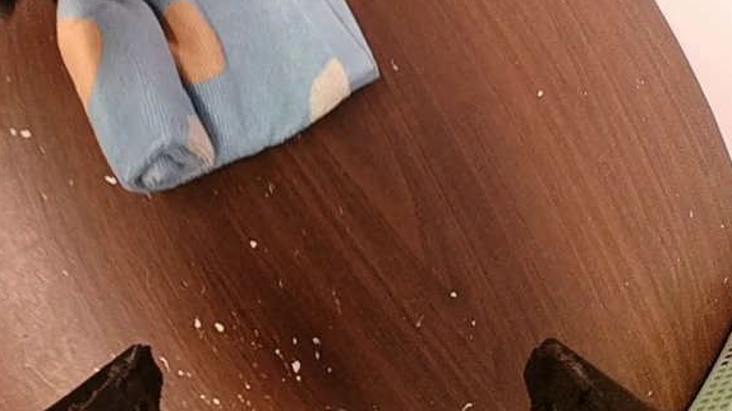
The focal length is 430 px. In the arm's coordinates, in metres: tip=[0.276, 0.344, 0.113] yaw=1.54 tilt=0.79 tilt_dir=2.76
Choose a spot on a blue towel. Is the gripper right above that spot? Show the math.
Blue towel: at (236, 8)
Going straight down, the gripper lands at: (272, 329)
Offset right in the image ≈ -0.027 m
Offset up in the image ≈ 0.149 m
Image right, in the arm's axes = (cos(yaw), sin(yaw)) = (cos(1.54), sin(1.54)) = (0.031, 1.000)
Image up, in the arm's axes = (-sin(yaw), cos(yaw)) = (-1.000, 0.031)
Move = offset right * image right + offset up * image up = -0.027 * (0.031, 1.000) + 0.149 * (-1.000, 0.031) = (-0.150, -0.022) m
Target = tip + move = (0.276, 0.344) + (-0.150, -0.022) = (0.126, 0.322) m
Length of the move = sqrt((-0.150)^2 + (-0.022)^2) = 0.152 m
Lined up (within 0.02 m)? 0.152 >= 0.02, so no
